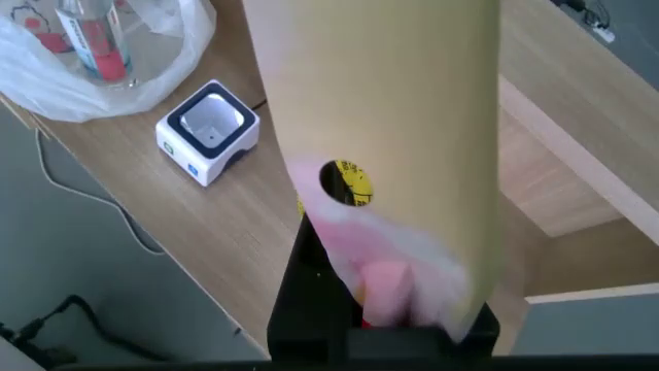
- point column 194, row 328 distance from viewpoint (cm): 96.8
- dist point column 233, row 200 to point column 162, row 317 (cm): 70.7
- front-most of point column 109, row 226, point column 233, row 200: point column 233, row 200
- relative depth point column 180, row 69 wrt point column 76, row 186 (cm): -57.1
